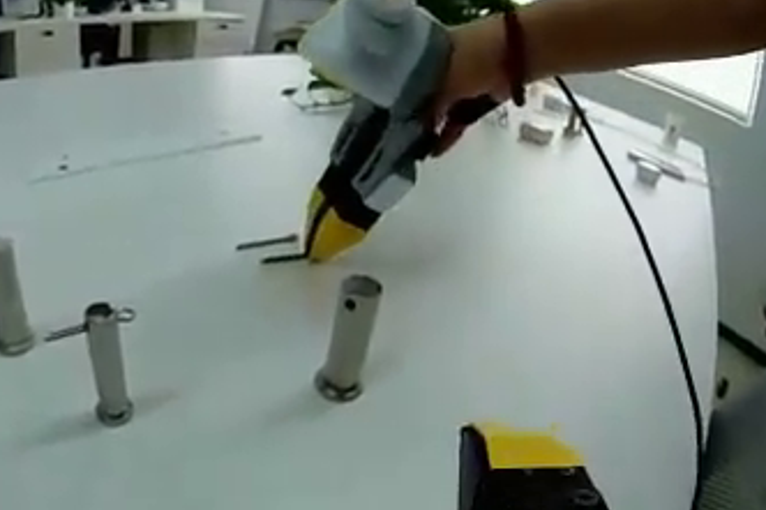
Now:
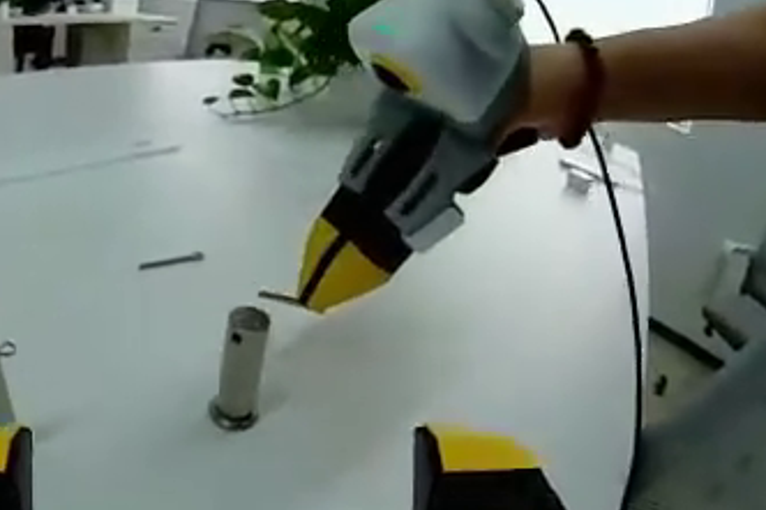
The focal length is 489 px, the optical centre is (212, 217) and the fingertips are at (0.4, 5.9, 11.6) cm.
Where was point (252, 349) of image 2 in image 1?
[364, 317]
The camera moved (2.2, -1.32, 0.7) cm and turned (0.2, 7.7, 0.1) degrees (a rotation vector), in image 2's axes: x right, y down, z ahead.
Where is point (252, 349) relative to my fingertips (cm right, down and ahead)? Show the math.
Match in image 1: (364, 317)
Lens distortion: too large to triangulate
Depth: about 21.2 cm
Right of the camera: about 1.8 cm
Down from the camera: about 5.9 cm
From the fingertips = (right, down, depth) - fingertips = (1.8, 5.9, 21.2) - (0.4, 5.9, 11.6) = (1.4, 0.0, 9.6) cm
Between the fingers? no
